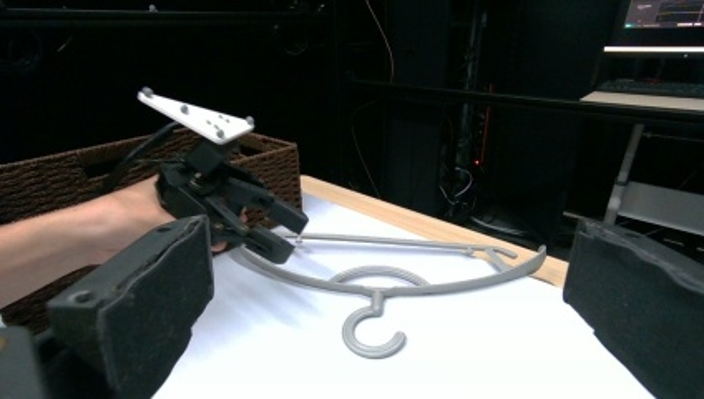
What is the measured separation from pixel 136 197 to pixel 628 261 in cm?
35.7

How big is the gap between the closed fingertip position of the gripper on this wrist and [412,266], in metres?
0.372

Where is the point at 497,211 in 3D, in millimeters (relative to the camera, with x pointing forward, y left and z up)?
(1920, -777, -68)

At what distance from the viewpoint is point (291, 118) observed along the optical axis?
1380mm

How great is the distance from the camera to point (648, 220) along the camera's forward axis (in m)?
1.436

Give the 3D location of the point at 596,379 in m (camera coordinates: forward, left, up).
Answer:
(0.308, -0.212, -0.156)

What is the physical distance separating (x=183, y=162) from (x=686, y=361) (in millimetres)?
365

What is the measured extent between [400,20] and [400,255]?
46.84 inches

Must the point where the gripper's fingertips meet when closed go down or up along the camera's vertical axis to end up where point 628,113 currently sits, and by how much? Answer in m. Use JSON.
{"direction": "up", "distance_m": 0.221}

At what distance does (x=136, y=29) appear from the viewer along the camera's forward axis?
926mm

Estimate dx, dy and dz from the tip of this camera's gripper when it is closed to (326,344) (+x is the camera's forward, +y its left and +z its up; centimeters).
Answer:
(24.3, 3.4, -13.7)

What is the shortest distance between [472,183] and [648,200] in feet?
2.351

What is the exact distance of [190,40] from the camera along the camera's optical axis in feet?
3.433

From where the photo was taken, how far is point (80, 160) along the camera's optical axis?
1.830ft

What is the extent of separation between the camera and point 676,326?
69mm

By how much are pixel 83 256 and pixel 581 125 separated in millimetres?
1424

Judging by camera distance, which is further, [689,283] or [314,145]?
[314,145]

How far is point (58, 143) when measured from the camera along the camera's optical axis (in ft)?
2.936

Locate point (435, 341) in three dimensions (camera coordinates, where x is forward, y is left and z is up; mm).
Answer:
(355, -83, -140)

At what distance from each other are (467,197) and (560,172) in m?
0.572

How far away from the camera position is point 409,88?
129.7 cm

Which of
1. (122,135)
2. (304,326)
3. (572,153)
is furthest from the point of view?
(572,153)

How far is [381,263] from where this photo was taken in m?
0.479

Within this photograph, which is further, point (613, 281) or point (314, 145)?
point (314, 145)

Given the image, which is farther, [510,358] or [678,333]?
[510,358]

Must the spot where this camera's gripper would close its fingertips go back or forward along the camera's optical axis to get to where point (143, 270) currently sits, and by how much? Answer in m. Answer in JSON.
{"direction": "back", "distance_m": 0.043}

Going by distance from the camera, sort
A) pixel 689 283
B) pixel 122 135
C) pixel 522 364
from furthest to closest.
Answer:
pixel 122 135
pixel 522 364
pixel 689 283
